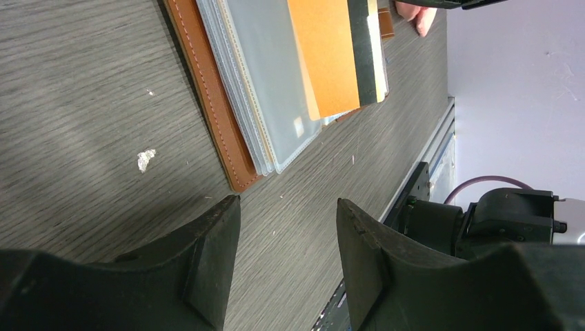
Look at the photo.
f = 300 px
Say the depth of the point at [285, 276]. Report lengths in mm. Looks like 208 mm.
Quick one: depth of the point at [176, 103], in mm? Somewhere near 131 mm.
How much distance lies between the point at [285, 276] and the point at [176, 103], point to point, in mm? Close to 138 mm.
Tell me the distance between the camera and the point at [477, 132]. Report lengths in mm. About 572 mm.
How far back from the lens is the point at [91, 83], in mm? Estimated at 105 mm.
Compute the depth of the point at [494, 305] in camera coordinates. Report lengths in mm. Close to 38 mm.
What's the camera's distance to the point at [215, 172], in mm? Estimated at 152 mm.
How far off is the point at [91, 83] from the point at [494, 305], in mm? Around 128 mm.
